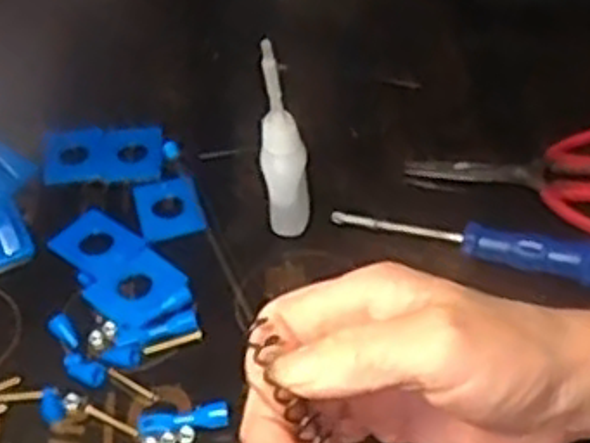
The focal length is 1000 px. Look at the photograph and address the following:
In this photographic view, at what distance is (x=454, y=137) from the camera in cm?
54.9

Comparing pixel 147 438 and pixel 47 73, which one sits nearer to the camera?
pixel 147 438

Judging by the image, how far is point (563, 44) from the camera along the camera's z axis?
1.969 feet

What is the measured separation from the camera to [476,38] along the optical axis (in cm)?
60.1

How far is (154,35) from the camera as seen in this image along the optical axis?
2.069ft

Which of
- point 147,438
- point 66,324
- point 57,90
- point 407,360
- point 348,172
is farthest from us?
point 57,90

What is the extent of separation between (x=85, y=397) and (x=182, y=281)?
0.072 metres

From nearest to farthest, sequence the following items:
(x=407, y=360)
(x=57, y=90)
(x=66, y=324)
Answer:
1. (x=407, y=360)
2. (x=66, y=324)
3. (x=57, y=90)

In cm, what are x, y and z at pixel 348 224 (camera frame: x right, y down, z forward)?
(2.7, 0.1, 49.6)

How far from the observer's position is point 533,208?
1.622 feet

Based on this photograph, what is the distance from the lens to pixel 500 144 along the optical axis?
0.544 meters

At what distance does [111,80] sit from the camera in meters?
0.602

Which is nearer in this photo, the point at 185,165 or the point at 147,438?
the point at 147,438

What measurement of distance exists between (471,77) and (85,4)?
0.269 meters

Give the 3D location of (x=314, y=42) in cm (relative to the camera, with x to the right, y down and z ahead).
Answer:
(1.2, -11.1, 61.0)

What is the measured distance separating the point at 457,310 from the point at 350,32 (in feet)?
1.006

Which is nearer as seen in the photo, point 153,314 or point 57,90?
point 153,314

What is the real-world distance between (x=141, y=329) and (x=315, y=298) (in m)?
0.115

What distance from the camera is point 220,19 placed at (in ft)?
2.063

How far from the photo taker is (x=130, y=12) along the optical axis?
2.154ft

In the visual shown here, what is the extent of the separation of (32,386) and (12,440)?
2.5 cm

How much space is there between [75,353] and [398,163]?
0.195 meters

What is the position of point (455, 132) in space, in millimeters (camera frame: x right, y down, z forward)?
(90, -50, 551)
